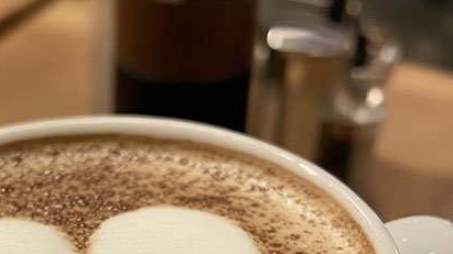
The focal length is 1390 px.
The metal shaker at x=297, y=85 less wide than 0.09 metres? Answer yes or no. -> yes
depth from camera for the cutlery holder at x=184, y=56
In metres, please. -> 0.865 metres
From this vantage point, how far off is the metal shaker at x=297, y=85 in metres? -> 0.880 metres
